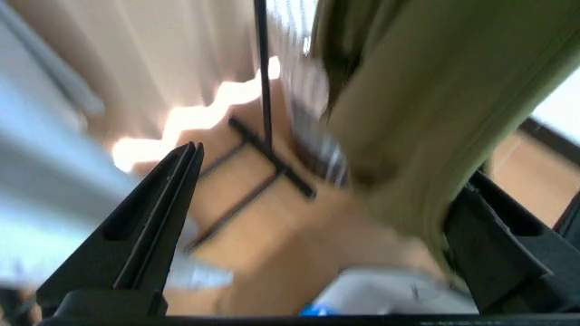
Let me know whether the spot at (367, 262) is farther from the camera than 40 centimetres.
yes

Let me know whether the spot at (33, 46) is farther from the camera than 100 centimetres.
no

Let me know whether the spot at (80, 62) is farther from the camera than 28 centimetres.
yes

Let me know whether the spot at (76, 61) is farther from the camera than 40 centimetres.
yes

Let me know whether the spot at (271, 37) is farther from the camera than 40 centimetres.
yes

